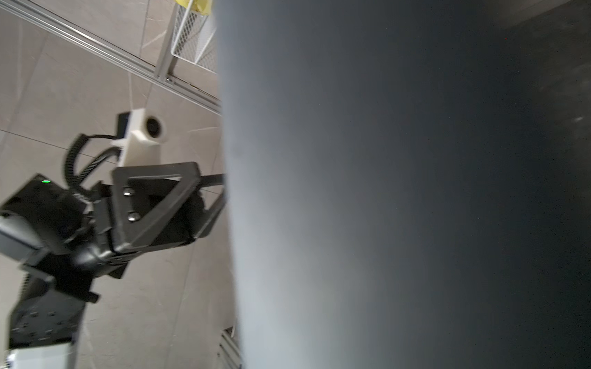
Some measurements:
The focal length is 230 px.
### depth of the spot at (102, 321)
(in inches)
23 inches

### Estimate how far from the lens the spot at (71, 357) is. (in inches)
9 inches

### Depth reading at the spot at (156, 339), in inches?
26 inches

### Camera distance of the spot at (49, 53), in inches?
22 inches

